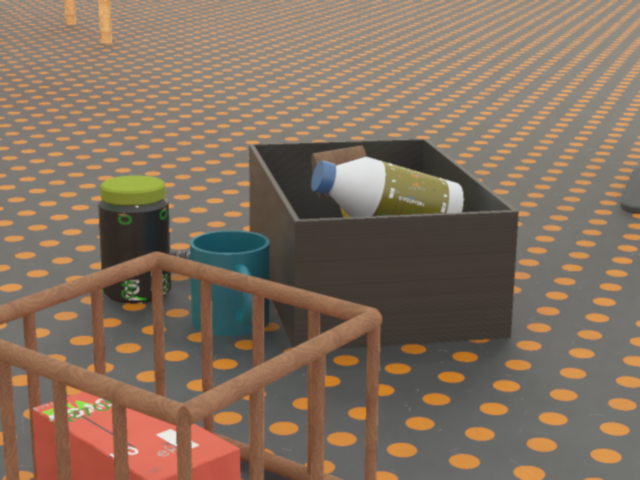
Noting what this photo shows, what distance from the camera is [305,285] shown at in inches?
40.39

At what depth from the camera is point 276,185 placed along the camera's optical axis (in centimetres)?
112.0

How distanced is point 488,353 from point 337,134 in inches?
35.66

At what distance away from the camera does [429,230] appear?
103.2 cm

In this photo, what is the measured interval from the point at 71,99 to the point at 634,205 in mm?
1111

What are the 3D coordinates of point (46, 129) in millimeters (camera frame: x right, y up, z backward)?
(-442, 179, -1914)

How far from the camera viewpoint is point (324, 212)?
132.3cm

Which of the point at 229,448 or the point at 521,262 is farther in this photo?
the point at 521,262

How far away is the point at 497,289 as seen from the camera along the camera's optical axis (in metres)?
1.062

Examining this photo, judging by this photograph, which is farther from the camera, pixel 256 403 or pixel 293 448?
pixel 293 448

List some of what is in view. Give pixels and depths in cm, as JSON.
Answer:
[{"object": "bottle", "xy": [385, 189], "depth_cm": 110.8}]

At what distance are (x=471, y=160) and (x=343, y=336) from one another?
1.064 metres

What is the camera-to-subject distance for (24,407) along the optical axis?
0.930 metres

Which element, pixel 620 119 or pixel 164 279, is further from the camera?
pixel 620 119

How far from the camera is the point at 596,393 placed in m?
0.966

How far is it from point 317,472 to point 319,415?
1.50 inches

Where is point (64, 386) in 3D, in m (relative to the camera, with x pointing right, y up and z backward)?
(-0.143, -0.082, -0.663)

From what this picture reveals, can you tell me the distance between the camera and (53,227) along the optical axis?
54.90 inches
